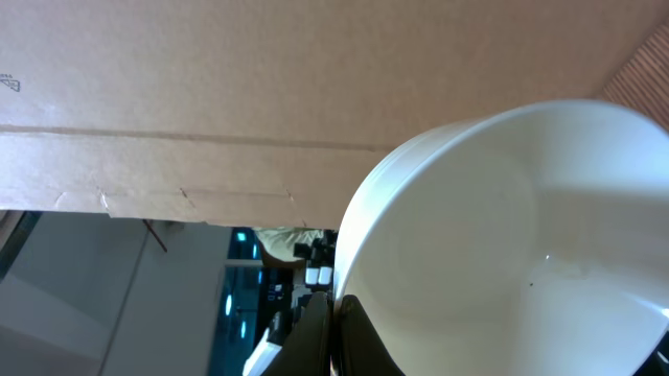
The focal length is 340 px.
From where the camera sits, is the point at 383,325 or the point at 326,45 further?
the point at 326,45

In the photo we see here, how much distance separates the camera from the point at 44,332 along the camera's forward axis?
2.551 meters

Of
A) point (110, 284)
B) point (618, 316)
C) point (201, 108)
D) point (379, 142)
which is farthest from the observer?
point (110, 284)

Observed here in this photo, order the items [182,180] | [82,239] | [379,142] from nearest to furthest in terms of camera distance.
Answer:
[379,142]
[182,180]
[82,239]

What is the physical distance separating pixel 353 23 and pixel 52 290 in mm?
3426

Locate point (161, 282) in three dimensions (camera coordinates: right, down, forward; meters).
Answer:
(-1.878, 1.009, 3.640)

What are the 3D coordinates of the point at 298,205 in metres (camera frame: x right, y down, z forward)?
(-0.042, 0.018, 0.386)

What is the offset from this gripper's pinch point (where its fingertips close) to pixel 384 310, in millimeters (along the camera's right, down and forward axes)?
(20, 14, 36)

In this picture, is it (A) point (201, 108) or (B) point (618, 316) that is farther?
(A) point (201, 108)

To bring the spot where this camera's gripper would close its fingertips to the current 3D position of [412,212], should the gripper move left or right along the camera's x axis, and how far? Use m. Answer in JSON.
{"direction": "right", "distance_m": 0.028}

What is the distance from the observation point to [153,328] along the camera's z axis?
3425 millimetres

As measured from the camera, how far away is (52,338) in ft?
8.540

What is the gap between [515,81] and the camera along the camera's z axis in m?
0.255

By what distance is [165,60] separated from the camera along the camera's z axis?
0.797 feet

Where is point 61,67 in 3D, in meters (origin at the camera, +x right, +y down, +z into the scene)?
(-0.203, -0.090, 0.249)

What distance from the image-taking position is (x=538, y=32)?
0.739 ft

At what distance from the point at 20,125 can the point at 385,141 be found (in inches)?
12.67

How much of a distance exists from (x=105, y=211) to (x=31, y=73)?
7.57 inches

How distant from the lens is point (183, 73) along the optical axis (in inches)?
9.93

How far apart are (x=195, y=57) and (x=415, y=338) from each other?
0.753 feet

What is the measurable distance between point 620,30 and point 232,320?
430.5 cm

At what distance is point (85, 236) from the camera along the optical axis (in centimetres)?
297.7

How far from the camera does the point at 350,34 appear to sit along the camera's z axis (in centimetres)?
22.8

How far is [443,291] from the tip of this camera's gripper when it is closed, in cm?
5.9

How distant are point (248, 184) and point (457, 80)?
0.732 ft

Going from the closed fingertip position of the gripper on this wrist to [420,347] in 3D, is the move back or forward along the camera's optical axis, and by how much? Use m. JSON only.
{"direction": "forward", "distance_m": 0.038}

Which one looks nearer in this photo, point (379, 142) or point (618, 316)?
point (618, 316)
